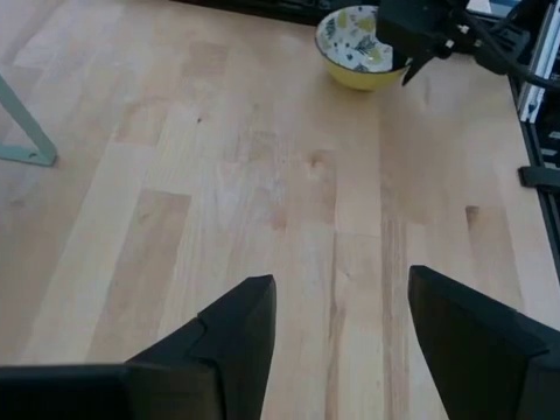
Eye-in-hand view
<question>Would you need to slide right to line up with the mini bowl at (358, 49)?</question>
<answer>Yes</answer>
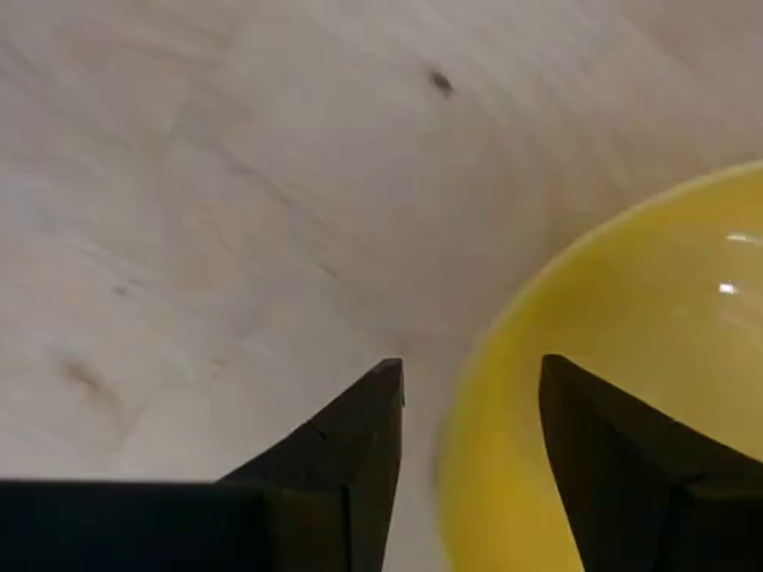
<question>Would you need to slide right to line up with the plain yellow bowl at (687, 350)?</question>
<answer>Yes</answer>
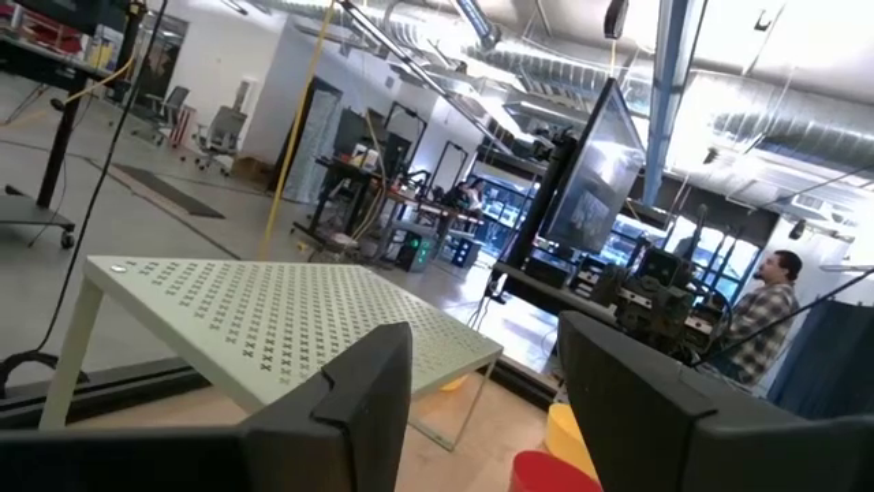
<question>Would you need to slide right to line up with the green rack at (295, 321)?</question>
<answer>No</answer>
